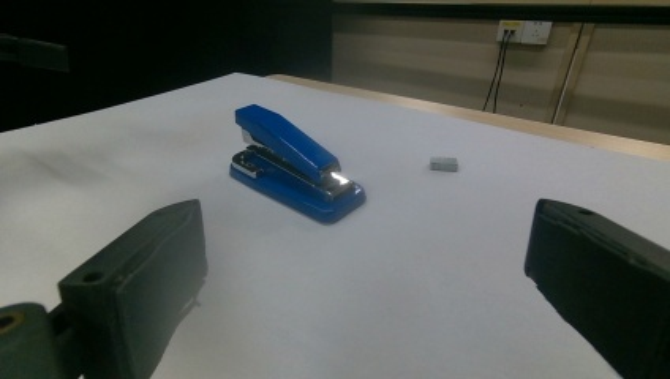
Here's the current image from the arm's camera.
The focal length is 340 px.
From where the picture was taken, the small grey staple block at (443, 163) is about 31 cm away.
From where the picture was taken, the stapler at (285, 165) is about 29 cm away.
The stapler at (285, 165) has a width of 5 cm.
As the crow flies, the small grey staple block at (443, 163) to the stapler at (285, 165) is 14 cm.
